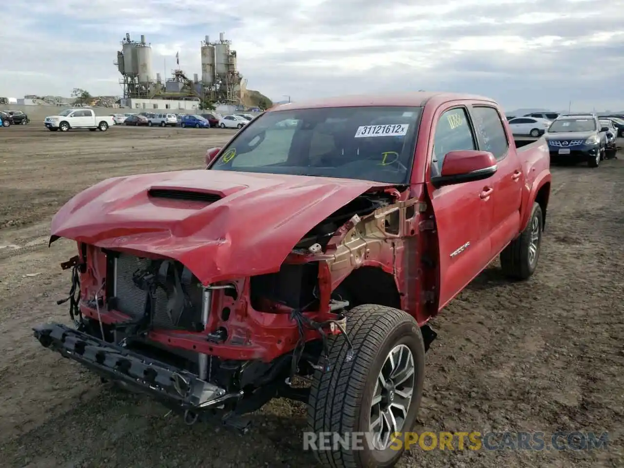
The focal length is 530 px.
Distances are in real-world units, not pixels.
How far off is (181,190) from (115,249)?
0.50m

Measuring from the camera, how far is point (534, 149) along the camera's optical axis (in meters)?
5.80

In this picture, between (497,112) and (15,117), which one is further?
(15,117)

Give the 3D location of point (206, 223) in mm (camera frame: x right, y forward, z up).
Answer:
(-465, 2350, 46)

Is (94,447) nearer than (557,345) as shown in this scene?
Yes

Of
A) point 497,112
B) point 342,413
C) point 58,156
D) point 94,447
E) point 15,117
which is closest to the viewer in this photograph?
point 342,413

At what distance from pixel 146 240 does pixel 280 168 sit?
1.53 metres

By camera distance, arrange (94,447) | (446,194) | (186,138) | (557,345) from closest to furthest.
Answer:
(94,447), (446,194), (557,345), (186,138)

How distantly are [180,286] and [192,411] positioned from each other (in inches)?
23.7

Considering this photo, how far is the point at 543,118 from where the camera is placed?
108 feet

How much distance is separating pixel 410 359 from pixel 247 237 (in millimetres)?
1214

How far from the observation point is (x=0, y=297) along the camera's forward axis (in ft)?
16.7

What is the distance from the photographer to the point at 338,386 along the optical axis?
2.43 m

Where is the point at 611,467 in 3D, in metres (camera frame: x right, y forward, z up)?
(1.57, 2.78, -1.22)

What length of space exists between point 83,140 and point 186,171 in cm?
2926

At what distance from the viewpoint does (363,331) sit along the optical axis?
2568 millimetres

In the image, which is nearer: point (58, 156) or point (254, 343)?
point (254, 343)

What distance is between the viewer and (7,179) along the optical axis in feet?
43.8

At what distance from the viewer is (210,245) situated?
7.25ft

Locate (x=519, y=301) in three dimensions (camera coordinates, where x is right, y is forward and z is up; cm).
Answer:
(202, 517, -66)

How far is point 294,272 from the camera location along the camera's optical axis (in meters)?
2.60

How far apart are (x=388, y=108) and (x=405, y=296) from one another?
1.40m

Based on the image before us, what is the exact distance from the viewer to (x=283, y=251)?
7.53ft
